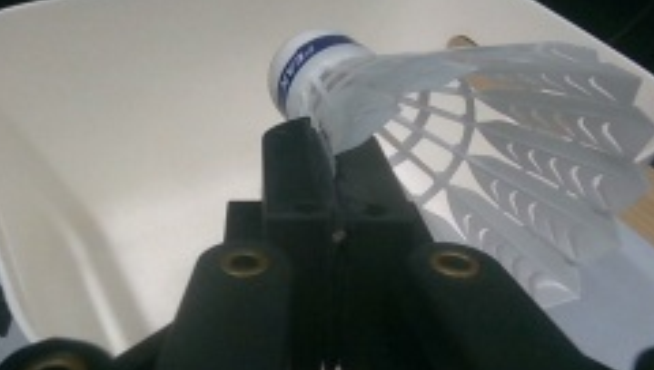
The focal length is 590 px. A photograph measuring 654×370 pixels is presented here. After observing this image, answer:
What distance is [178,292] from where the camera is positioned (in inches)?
12.55

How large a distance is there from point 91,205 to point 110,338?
0.256 feet

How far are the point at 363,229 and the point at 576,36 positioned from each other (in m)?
0.24

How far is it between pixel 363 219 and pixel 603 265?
0.35m

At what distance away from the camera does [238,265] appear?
7.2cm

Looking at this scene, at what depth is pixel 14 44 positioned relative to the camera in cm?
23.7

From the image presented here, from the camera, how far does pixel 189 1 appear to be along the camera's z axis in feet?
0.92

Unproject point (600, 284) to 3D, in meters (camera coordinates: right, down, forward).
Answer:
(0.158, 0.057, 0.371)

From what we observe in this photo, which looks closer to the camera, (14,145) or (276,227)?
(276,227)

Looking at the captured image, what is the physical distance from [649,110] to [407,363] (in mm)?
224

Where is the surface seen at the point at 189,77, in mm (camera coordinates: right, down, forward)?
(-74, -58, 310)

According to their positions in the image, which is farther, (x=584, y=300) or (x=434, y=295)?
(x=584, y=300)

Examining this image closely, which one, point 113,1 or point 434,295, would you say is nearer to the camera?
point 434,295

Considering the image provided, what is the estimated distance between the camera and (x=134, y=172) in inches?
12.98

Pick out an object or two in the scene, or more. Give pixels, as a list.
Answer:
- shuttlecock (442, 118)

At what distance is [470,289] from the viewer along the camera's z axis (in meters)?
0.07

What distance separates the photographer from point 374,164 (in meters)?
0.10

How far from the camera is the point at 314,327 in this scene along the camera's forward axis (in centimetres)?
8.1
